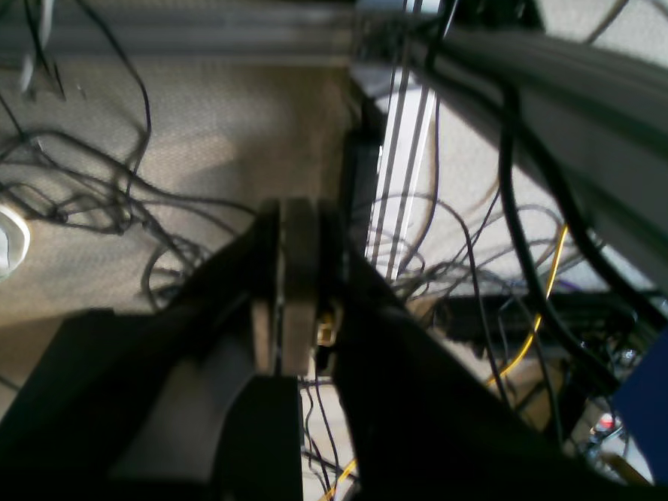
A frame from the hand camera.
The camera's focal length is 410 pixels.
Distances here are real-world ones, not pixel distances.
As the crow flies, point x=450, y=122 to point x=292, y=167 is 25.7 cm.
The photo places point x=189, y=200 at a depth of 67.8 cm.
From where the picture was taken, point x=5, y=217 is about 64.5 cm away.
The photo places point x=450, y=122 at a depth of 66.3 cm.
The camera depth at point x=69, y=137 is 60.3 cm.
